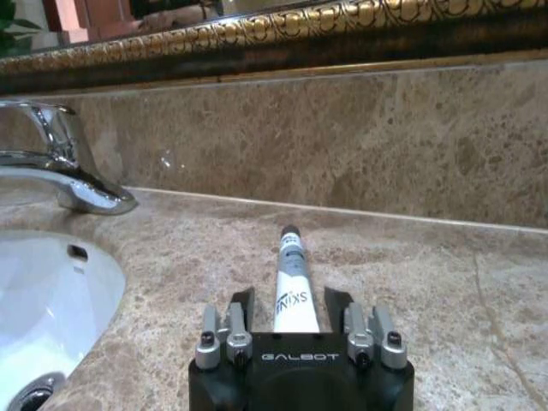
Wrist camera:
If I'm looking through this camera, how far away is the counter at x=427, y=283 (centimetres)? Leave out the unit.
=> 24.3
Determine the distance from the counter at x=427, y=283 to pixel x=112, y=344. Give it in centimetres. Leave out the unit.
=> 26.0
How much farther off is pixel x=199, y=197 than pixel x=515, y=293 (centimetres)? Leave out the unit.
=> 21.5
